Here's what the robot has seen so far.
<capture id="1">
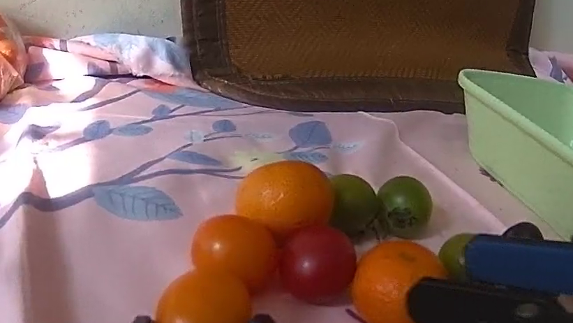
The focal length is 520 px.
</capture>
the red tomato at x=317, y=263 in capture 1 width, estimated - 1.1 inches
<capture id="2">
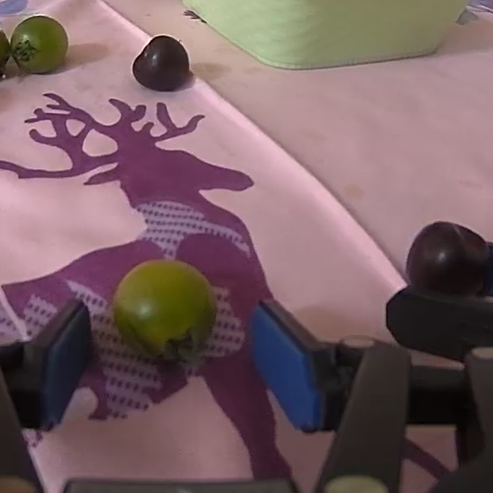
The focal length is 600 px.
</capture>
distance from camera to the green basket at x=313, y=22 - 11.0 inches
